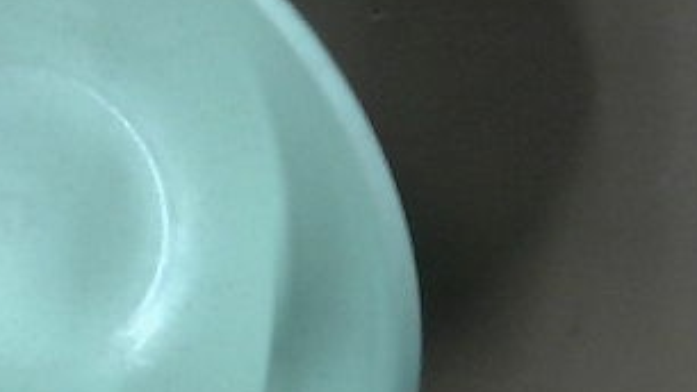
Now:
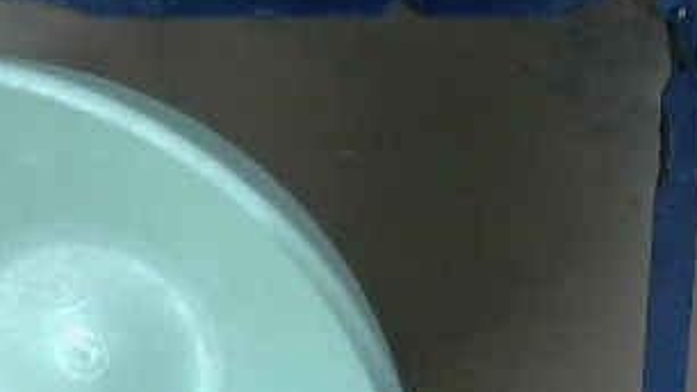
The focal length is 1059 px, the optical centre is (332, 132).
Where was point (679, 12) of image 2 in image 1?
out of view
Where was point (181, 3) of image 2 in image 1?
out of view
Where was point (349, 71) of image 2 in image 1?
out of view
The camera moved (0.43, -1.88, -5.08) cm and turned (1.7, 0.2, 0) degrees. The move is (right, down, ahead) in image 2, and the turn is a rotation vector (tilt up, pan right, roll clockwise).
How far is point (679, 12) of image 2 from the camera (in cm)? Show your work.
Match in image 1: out of view, so can't triangulate
Depth: about 21.9 cm
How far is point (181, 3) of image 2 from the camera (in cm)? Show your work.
Match in image 1: out of view, so can't triangulate
Depth: about 22.3 cm
